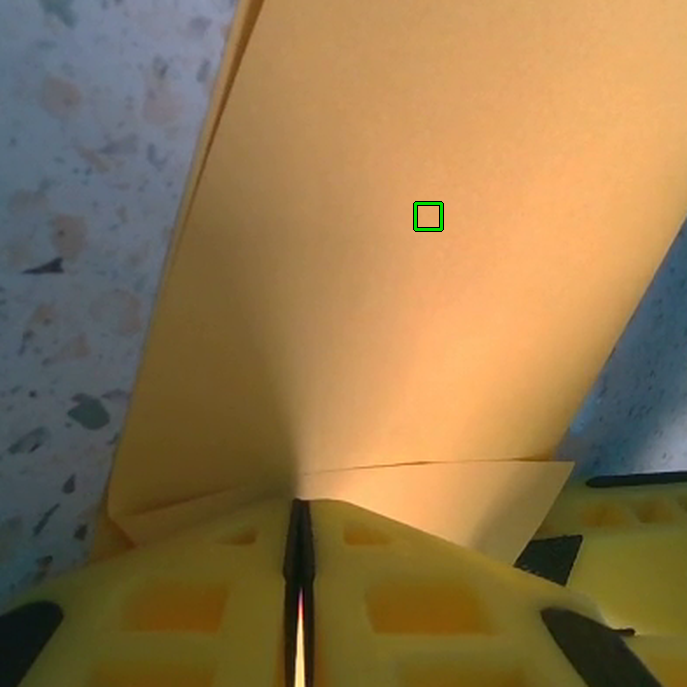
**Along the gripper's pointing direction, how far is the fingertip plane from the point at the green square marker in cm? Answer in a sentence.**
Depth-wise, along the approach, the point at the green square marker lies in front of the fingers by 1 centimeter.

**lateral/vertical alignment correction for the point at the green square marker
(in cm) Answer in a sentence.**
For a straight-on approach to the point at the green square marker, shift the end effector 2 centimeters right and 4 centimeters up.

